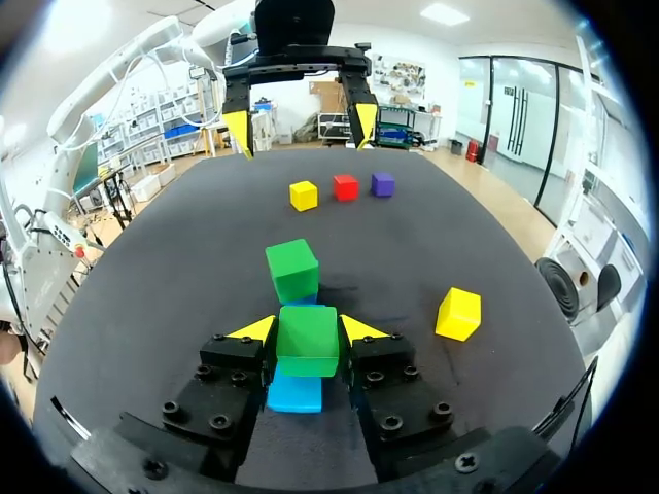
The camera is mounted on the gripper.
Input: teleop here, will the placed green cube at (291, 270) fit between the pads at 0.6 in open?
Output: nope
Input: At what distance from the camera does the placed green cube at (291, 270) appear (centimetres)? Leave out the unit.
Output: 13.7
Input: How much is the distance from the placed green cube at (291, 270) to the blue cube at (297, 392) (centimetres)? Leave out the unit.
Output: 7.6
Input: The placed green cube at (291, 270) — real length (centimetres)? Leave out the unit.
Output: 4.2
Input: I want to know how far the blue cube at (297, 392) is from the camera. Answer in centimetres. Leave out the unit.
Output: 9.8
